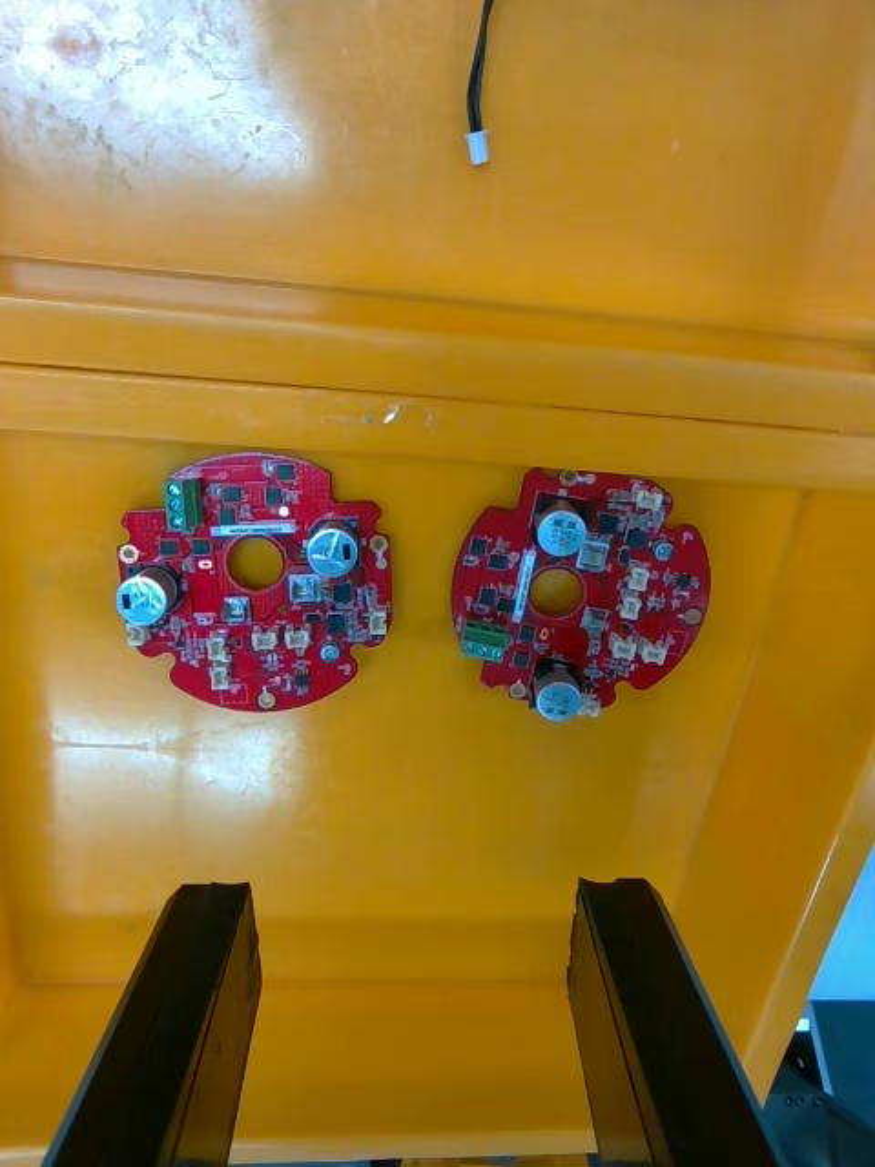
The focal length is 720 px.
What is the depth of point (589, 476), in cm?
24.1
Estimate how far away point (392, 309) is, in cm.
21.9
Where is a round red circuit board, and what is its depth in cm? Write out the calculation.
Position in the image: (642, 597)
Endpoints: (452, 588), (707, 605)
Size in pixels = √((707 − 452)² + (605 − 588)²) = 256 px
True size ≈ 9.1 cm
Depth = focal length × true size ÷ size in pixels = 720 × 9.1 ÷ 256 = 25.6 cm
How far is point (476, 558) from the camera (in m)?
0.254
